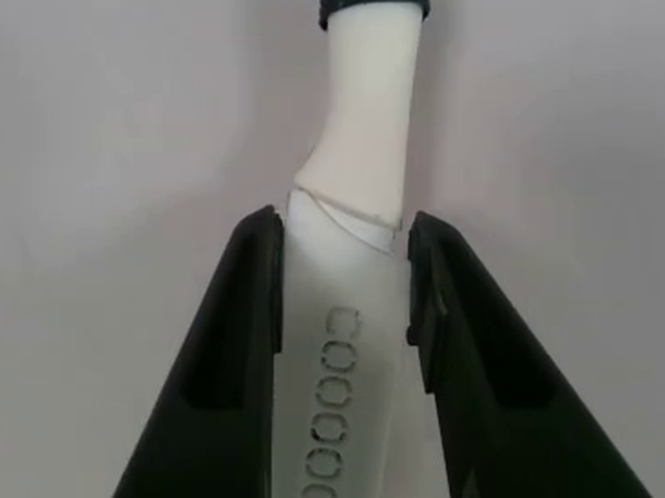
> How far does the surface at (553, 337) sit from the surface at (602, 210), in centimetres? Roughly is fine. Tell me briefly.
Taking depth into account, the surface at (602, 210) and the surface at (553, 337) are 3cm apart.
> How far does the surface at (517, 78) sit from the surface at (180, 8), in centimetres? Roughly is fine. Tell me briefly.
Taking depth into account, the surface at (180, 8) and the surface at (517, 78) are 8cm apart.
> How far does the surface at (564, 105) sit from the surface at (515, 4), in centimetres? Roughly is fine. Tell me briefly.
Taking depth into account, the surface at (515, 4) and the surface at (564, 105) are 3cm apart.
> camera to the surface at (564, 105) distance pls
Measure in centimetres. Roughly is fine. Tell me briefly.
The surface at (564, 105) appears at a camera distance of 14cm.
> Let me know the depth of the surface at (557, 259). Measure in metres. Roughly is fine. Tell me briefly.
Seen from the camera, the surface at (557, 259) lies at a depth of 0.14m.
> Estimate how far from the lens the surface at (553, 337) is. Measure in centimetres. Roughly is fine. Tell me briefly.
From where the picture was taken, the surface at (553, 337) is about 14cm away.
